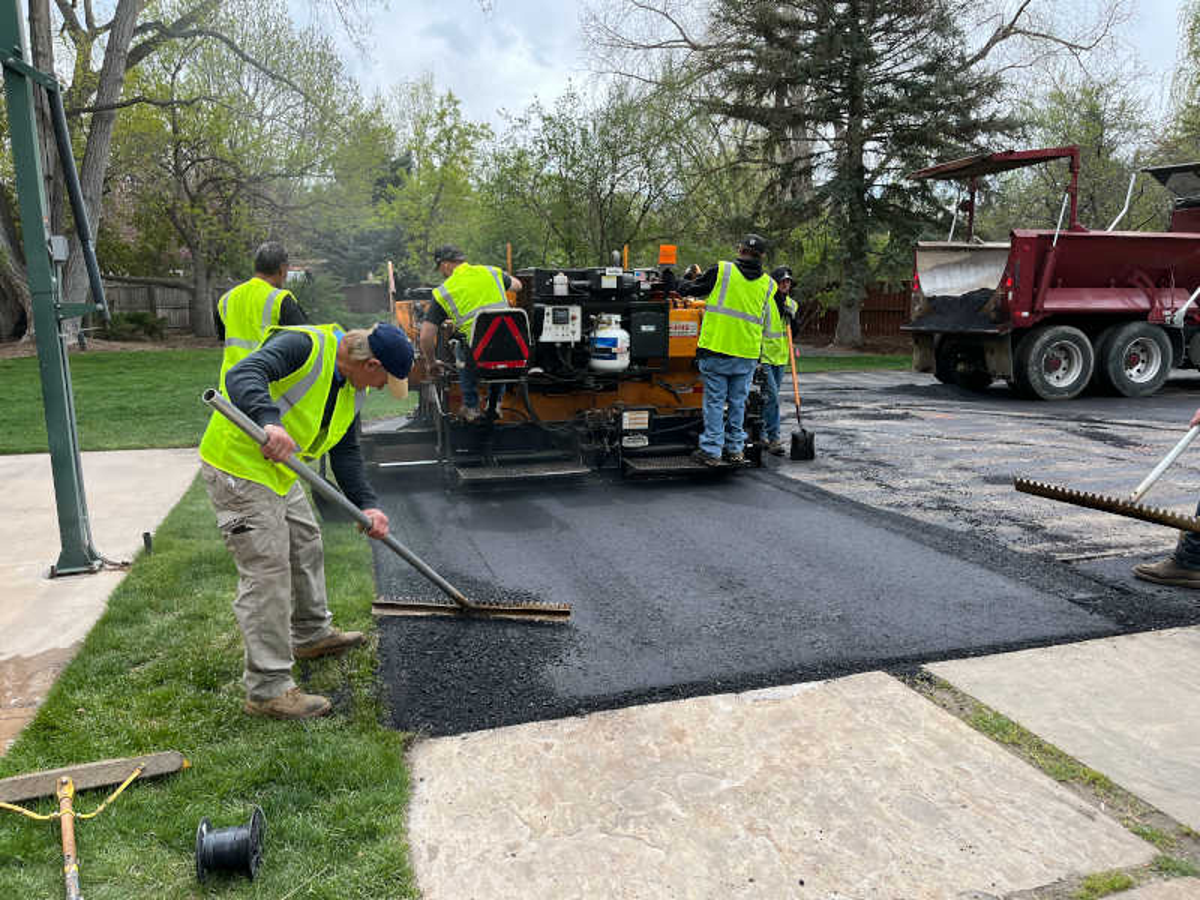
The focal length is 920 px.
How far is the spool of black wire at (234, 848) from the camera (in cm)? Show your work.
Endpoints: (254, 806), (253, 878)
Actual size ~ 18.2 cm
Size in pixels = sqrt((254 - 253)**2 + (878 - 806)**2) = 72 px
Distance = focal length * actual size / size in pixels = 920 * 18.2 / 72 = 232.6 cm
